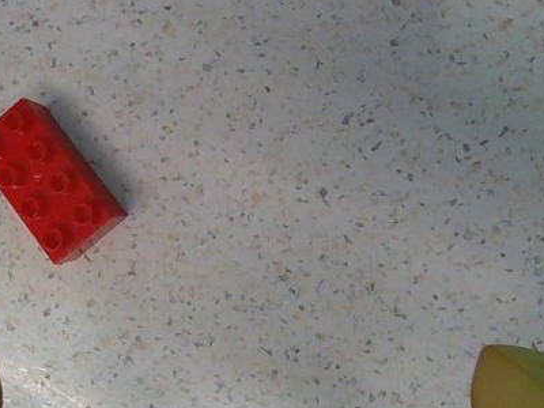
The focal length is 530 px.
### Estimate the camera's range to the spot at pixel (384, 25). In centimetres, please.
21.9 cm.

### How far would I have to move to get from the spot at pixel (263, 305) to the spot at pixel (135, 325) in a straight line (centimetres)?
5.5 cm.

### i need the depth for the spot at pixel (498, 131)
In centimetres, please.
21.6 cm.

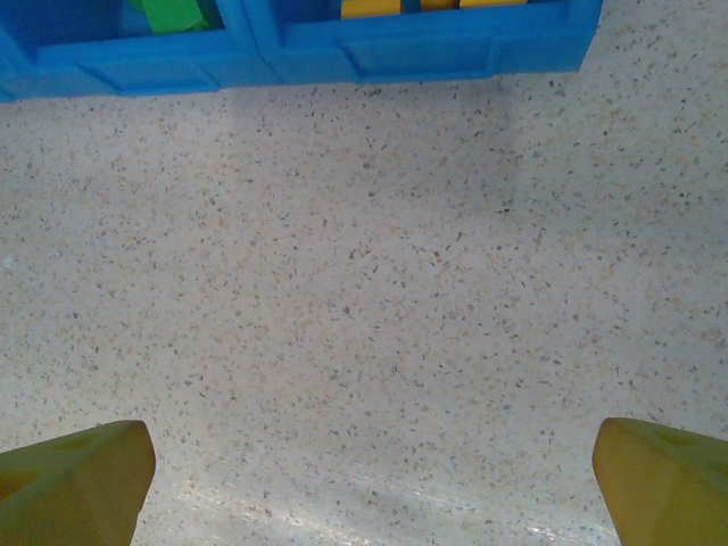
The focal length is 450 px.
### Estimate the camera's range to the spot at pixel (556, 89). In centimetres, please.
23.6 cm.

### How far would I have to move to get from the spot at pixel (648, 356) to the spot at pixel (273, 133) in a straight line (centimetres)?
24.0 cm.

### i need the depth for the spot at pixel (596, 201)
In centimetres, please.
22.7 cm.

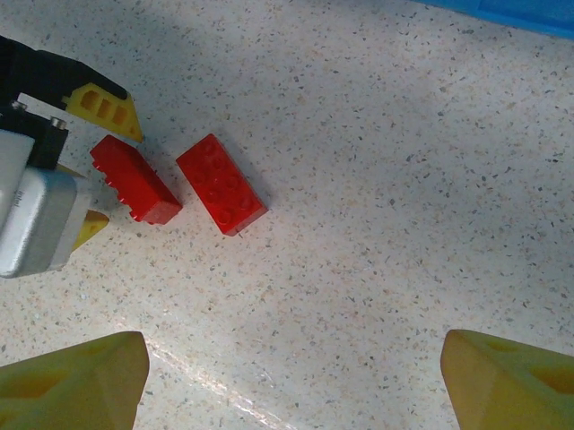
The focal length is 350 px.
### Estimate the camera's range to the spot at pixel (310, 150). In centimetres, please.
24.4 cm.

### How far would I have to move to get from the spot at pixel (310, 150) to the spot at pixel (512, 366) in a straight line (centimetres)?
19.4 cm.

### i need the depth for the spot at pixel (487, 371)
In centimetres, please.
7.3 cm.

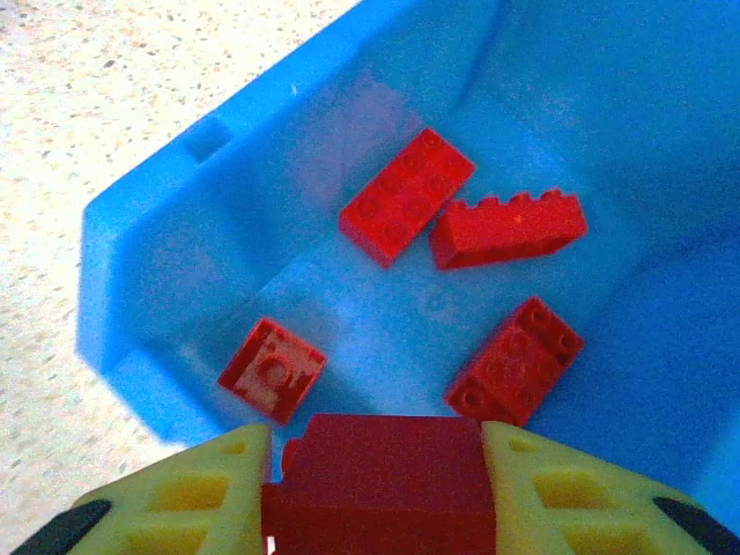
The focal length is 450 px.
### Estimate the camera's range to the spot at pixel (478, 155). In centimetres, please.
24.0 cm.

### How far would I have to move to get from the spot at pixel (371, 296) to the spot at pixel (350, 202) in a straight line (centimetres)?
4.5 cm.

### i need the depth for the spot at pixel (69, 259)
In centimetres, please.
20.4 cm.

